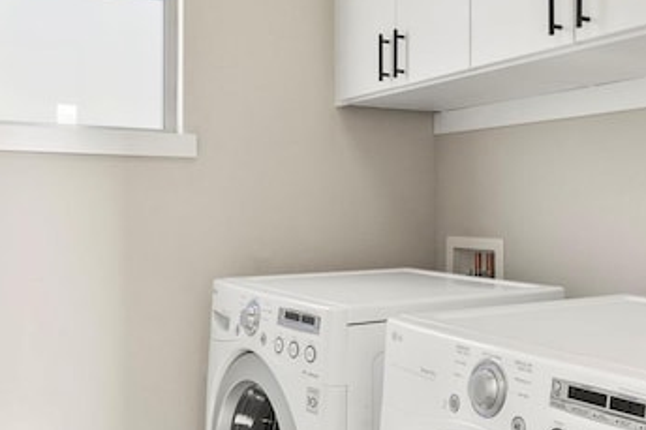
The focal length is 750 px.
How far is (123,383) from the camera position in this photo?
2.13 meters

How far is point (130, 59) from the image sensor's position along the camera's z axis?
2.27m

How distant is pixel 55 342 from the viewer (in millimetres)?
2053

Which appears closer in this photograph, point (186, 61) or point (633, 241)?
point (633, 241)

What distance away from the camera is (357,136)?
8.05 ft

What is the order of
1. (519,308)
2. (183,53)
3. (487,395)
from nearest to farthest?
(487,395), (519,308), (183,53)

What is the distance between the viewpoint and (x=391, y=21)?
6.78 feet

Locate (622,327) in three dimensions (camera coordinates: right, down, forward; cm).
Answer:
(51, 19, 124)

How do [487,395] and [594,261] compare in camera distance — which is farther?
[594,261]

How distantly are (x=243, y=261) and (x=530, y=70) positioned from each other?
1.03 metres

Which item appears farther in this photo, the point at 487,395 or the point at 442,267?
the point at 442,267

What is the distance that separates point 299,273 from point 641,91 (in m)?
1.12

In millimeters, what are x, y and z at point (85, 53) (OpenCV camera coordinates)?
(-667, -456, 2207)

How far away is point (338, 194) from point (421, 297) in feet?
2.70

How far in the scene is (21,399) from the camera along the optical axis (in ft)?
6.60

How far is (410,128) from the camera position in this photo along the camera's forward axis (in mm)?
2531

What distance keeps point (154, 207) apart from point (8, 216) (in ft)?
1.21

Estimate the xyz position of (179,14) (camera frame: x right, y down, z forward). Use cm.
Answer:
(-41, -58, 222)

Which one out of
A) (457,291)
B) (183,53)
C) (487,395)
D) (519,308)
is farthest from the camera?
(183,53)

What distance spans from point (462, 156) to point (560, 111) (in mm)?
483

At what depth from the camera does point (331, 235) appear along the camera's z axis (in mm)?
2404

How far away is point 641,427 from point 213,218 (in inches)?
61.7

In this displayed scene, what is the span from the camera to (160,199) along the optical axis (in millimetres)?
2164
